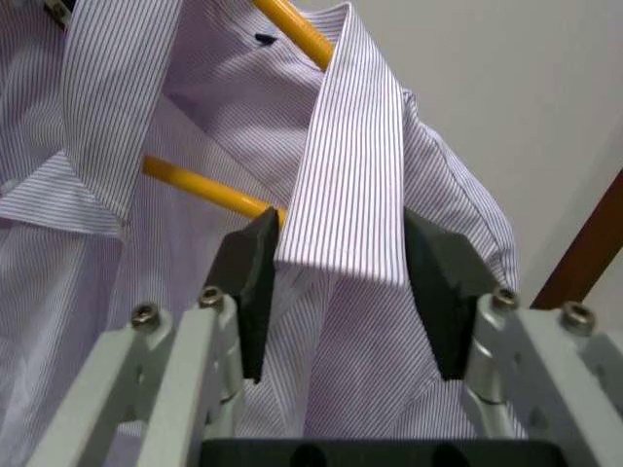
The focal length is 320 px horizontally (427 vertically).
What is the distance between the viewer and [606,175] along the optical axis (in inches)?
20.67

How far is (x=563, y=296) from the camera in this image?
534 mm

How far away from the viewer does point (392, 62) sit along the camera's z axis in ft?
1.799

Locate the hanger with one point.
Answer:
(204, 186)

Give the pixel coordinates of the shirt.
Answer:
(340, 204)

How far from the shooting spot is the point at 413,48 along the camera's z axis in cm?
53.4
